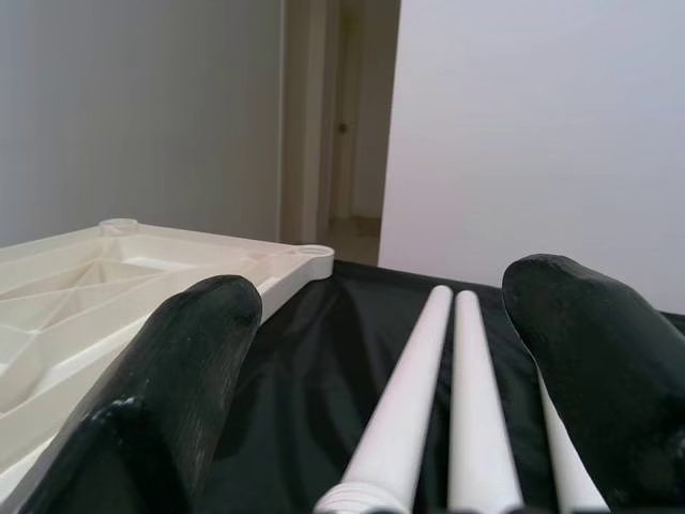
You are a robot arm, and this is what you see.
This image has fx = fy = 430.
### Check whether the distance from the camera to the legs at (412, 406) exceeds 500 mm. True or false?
False

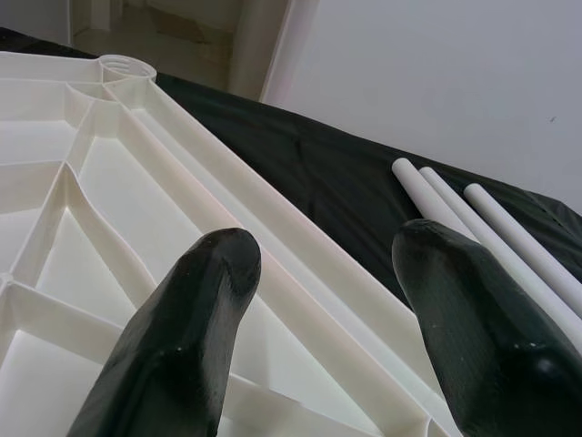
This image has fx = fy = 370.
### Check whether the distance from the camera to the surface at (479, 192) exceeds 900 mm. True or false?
False

